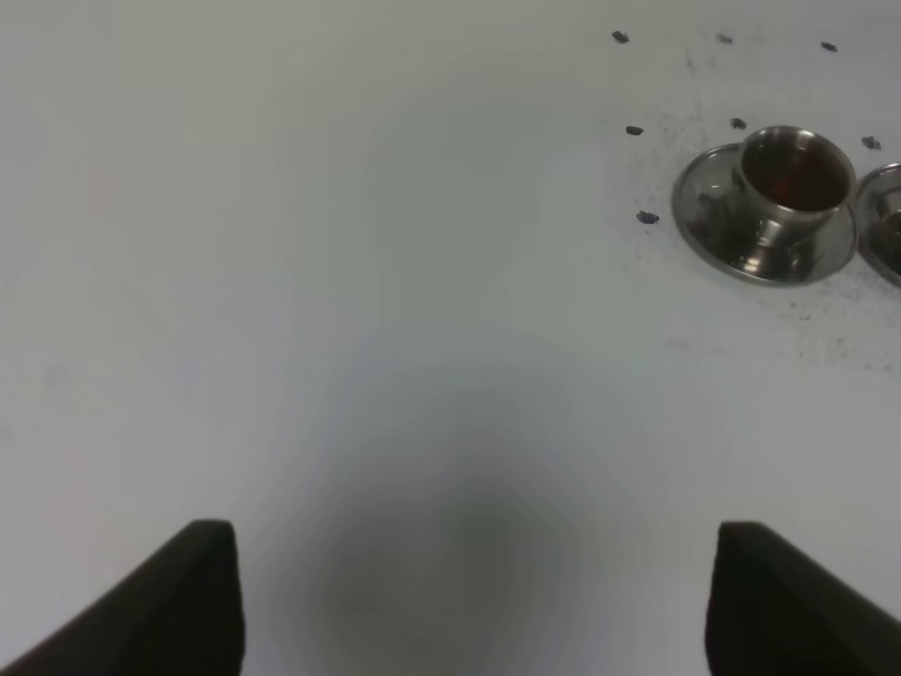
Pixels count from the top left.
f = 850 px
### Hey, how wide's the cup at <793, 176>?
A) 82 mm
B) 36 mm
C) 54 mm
C

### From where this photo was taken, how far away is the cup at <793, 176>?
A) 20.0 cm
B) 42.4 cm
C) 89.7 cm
B

